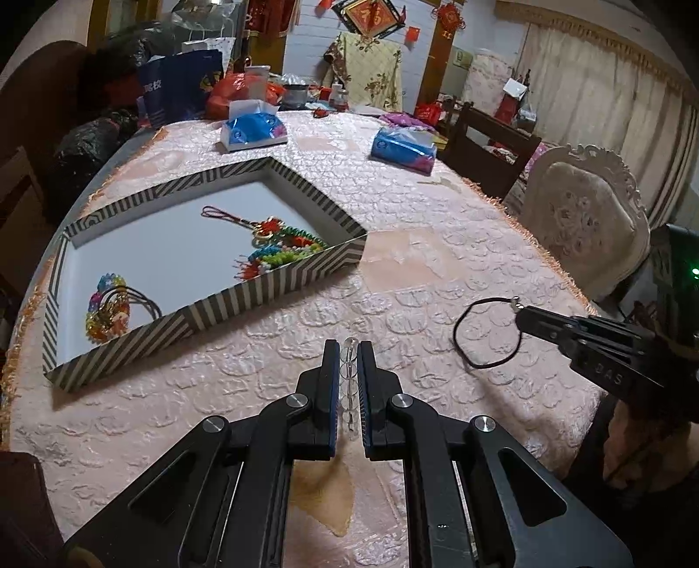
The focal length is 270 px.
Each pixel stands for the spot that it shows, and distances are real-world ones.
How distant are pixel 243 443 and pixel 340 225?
253 mm

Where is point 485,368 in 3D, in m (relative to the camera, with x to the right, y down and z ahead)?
(0.128, 0.075, 0.215)

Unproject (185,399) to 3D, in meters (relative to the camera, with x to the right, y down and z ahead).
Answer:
(-0.116, 0.082, 0.158)

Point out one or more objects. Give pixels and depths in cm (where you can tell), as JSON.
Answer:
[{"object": "tablecloth", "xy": [437, 271], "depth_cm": 29.6}, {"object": "black cord bracelet", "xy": [485, 332]}, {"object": "tray box", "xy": [280, 289], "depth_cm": 22.9}]

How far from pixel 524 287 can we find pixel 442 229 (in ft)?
0.469

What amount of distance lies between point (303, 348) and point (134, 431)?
153mm

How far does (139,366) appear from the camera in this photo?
162 mm

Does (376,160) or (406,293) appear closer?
(406,293)

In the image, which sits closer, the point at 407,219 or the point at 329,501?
the point at 329,501

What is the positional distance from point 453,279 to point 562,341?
6.56 inches

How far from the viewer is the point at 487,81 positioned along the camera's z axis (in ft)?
7.885

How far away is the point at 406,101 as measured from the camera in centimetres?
277.3

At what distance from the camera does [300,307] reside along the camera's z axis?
0.766 feet

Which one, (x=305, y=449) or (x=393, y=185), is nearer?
(x=305, y=449)

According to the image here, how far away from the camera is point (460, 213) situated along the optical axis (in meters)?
0.411

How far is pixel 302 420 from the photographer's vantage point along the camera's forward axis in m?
0.073

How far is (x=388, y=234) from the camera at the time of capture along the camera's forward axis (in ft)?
1.081

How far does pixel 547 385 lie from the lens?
20.6 centimetres
